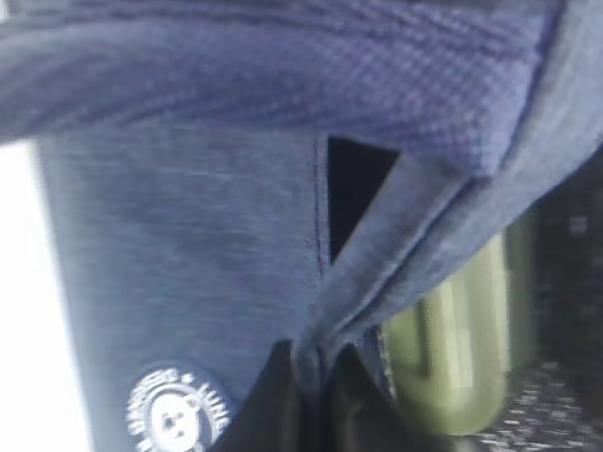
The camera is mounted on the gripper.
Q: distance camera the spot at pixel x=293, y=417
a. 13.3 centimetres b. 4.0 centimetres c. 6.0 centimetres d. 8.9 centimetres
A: d
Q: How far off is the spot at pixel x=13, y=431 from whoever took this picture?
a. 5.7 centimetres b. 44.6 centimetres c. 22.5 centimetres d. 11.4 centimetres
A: c
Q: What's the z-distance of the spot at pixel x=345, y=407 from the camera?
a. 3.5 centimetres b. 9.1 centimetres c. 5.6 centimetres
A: b
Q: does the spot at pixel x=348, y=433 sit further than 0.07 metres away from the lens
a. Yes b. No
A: a
